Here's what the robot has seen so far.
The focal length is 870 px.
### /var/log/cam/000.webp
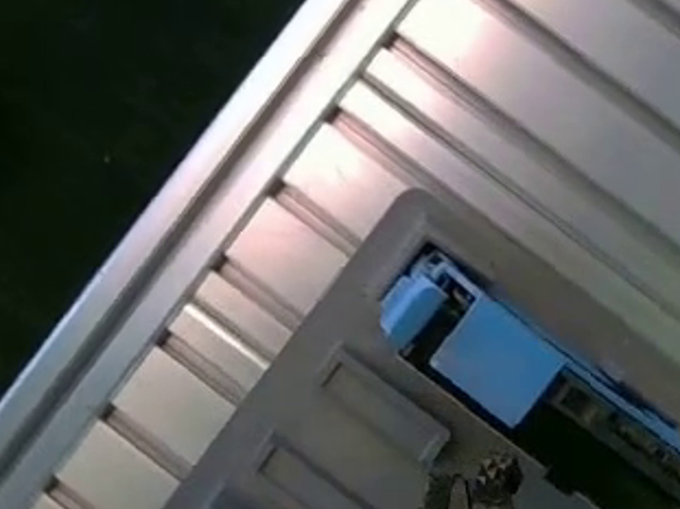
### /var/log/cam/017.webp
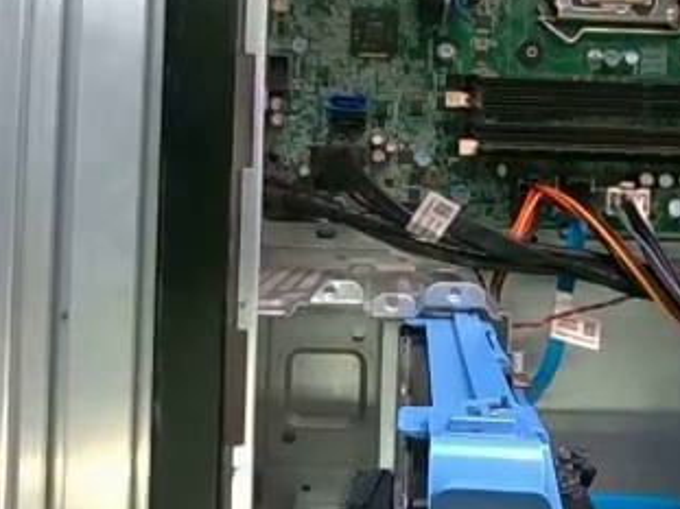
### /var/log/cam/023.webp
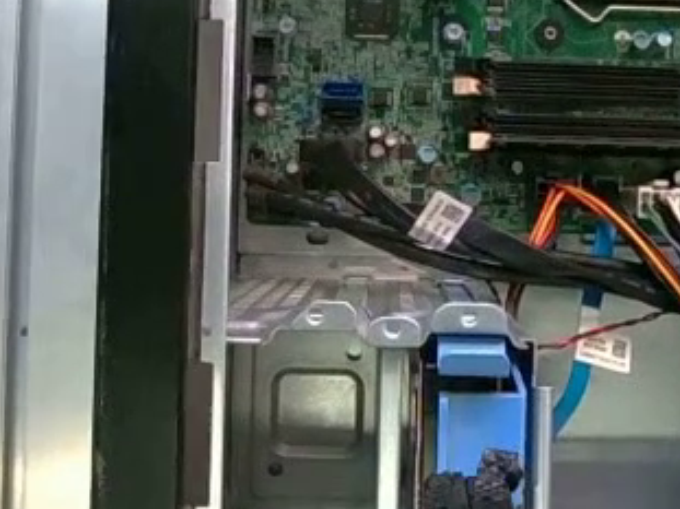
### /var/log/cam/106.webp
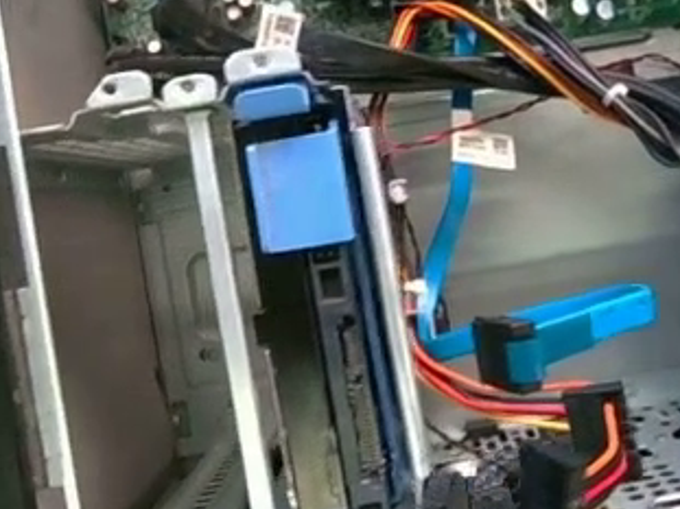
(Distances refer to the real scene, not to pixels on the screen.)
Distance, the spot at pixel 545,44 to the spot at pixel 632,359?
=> 14 cm
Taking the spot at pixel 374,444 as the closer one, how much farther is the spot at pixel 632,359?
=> 14 cm
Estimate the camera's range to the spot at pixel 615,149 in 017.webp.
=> 37 cm
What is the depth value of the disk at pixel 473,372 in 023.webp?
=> 20 cm
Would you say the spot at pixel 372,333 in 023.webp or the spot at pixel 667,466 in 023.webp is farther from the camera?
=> the spot at pixel 667,466 in 023.webp
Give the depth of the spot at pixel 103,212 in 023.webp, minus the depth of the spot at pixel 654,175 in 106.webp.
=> -16 cm
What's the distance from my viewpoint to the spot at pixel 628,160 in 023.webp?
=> 33 cm
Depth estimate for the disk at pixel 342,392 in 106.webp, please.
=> 21 cm
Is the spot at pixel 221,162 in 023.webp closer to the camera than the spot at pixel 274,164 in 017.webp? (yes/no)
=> yes
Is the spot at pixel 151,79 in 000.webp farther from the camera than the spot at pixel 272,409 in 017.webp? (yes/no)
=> yes
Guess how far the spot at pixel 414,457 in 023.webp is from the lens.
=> 21 cm
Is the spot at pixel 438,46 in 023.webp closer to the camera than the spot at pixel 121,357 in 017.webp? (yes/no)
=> yes
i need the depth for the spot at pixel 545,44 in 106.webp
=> 29 cm
